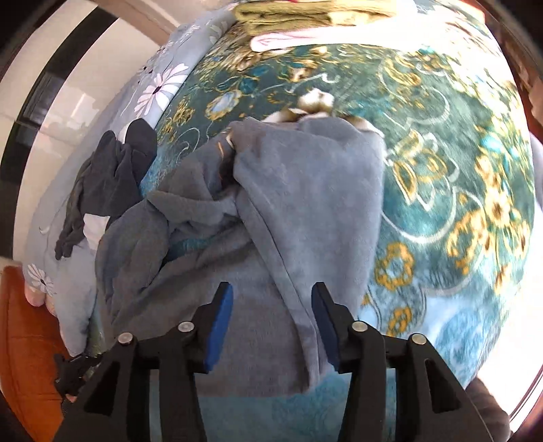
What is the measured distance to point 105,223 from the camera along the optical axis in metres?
0.352

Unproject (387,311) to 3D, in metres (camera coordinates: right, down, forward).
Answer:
(0.097, 0.064, 0.146)

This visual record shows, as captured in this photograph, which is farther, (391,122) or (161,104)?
(161,104)

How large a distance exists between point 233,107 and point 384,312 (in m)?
0.331

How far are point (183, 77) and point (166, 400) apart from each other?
612 mm

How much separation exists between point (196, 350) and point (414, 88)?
11.80 inches

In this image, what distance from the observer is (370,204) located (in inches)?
6.19

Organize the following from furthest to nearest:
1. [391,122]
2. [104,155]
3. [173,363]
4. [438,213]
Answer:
[104,155], [391,122], [438,213], [173,363]

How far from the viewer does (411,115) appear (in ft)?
0.505

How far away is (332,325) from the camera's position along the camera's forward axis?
7.9cm

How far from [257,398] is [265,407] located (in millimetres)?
14

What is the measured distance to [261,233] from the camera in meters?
0.173

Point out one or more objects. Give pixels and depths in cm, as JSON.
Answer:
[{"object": "rumpled leg", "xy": [305, 211], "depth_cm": 17.0}]

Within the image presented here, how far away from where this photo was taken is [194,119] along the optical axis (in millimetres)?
329

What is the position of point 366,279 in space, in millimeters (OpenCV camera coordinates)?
(78, 37, 155)

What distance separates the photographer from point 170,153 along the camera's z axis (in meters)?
0.341

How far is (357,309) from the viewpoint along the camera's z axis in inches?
6.01

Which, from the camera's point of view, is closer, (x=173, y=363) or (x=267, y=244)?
(x=173, y=363)
